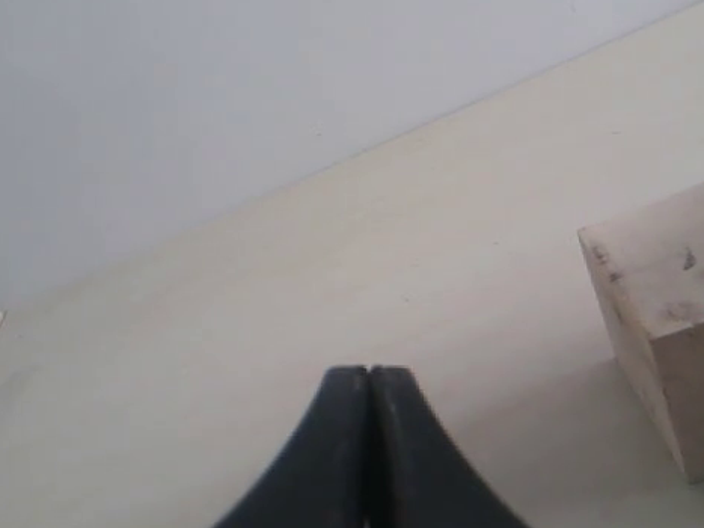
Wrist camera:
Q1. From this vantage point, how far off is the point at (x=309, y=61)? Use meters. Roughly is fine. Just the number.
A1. 0.63

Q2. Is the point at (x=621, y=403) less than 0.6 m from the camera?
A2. yep

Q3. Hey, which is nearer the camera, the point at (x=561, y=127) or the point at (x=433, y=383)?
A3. point at (x=433, y=383)

